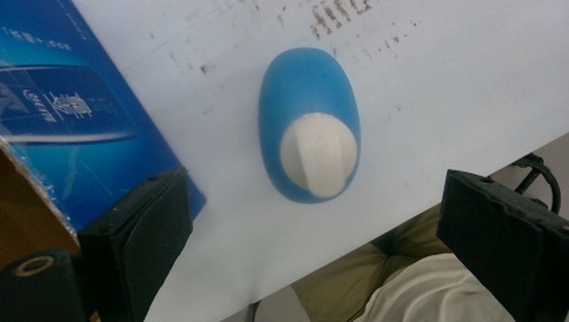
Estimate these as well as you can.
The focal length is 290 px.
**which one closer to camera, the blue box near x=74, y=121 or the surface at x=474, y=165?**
the blue box near x=74, y=121

